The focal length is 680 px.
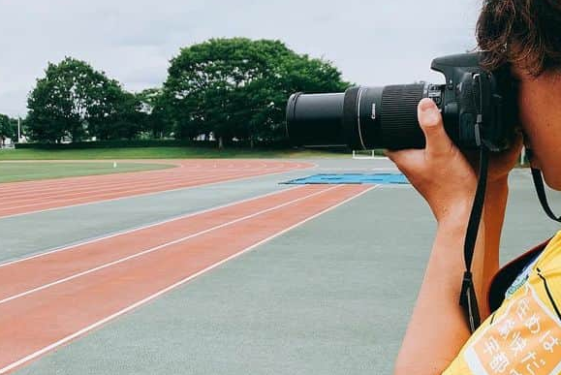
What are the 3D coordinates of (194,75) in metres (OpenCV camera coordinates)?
(-8.40, -11.02, 66.66)

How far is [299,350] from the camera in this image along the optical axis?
15.6 feet

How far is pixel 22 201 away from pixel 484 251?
17.6m

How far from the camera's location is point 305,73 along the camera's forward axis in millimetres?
64709

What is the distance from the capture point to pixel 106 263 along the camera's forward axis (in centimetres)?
820

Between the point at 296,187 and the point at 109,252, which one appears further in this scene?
the point at 296,187

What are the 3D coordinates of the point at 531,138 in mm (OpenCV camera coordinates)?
(360, -71, 960)

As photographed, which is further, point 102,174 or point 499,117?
point 102,174

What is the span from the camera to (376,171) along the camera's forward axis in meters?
29.4

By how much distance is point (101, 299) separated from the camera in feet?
20.7

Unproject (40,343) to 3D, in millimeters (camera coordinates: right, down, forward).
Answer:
(-1695, 1094, 5032)

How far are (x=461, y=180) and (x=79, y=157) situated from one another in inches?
2421

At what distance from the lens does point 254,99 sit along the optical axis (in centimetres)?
6036

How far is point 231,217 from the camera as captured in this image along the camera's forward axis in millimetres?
12829

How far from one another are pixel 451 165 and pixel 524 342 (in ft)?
1.13

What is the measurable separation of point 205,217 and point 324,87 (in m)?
43.7

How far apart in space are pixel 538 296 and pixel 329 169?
107ft

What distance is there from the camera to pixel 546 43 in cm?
85

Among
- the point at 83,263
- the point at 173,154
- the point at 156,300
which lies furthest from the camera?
the point at 173,154

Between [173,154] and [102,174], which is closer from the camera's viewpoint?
[102,174]

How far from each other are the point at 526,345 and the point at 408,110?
526 millimetres

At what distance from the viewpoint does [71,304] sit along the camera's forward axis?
615 centimetres

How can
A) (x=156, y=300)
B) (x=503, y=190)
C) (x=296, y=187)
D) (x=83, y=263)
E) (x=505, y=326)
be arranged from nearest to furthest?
1. (x=505, y=326)
2. (x=503, y=190)
3. (x=156, y=300)
4. (x=83, y=263)
5. (x=296, y=187)
